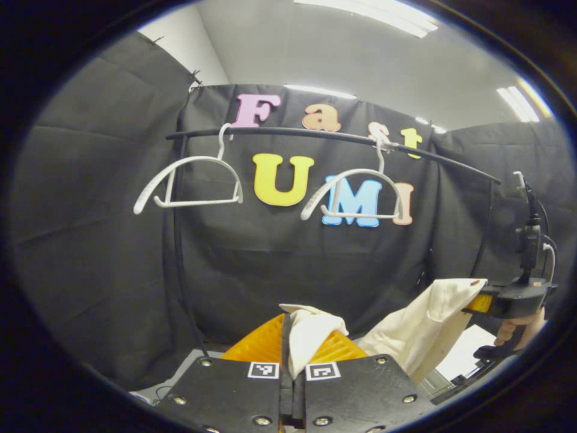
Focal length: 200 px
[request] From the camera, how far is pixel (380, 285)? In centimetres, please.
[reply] 116.6 centimetres
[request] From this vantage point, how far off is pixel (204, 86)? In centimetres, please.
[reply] 96.6 centimetres
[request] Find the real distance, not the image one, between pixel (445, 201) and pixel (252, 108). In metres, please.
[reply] 1.544 metres
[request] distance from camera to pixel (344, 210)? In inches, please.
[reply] 43.2 inches
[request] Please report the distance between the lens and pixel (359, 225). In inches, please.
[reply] 43.2 inches
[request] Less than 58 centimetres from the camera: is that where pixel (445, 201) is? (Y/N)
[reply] N
